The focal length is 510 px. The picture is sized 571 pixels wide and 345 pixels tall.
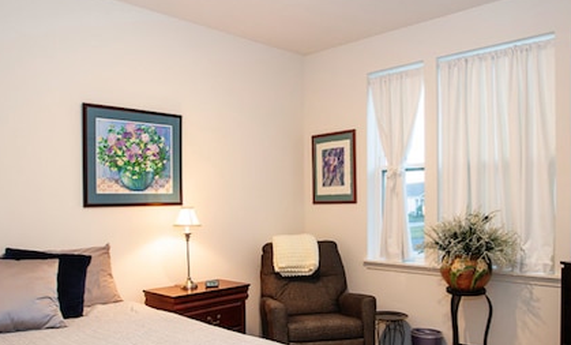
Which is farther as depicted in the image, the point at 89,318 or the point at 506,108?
the point at 506,108

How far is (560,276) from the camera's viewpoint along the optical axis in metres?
3.42

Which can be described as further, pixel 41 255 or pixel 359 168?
pixel 359 168

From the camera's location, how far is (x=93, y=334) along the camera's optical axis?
2.41 metres

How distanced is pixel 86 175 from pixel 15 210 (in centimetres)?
52

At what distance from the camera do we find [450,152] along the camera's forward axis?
161 inches

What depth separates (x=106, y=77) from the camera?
3.58m

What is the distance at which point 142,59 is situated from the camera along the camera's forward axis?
12.5 ft

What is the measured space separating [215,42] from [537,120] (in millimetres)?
2533

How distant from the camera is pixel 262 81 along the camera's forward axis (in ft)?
15.5

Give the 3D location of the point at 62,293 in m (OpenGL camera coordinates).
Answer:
(-1.26, -0.68, -2.78)

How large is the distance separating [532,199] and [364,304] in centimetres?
140

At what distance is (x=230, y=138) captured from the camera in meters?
4.42

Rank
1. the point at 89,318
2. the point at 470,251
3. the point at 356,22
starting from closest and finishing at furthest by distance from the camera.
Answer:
1. the point at 89,318
2. the point at 470,251
3. the point at 356,22

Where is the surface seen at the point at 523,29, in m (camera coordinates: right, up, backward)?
(1.67, 1.00, -3.78)

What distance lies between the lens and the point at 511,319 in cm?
374

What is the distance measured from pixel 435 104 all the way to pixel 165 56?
7.09 feet

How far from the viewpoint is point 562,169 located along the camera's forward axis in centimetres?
355

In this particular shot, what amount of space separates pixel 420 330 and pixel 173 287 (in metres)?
2.01

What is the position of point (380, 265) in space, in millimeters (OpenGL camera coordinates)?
(825, -810, -4464)

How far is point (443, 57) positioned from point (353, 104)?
87cm

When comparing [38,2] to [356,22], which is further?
[356,22]

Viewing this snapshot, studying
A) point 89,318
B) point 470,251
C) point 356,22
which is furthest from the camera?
point 356,22
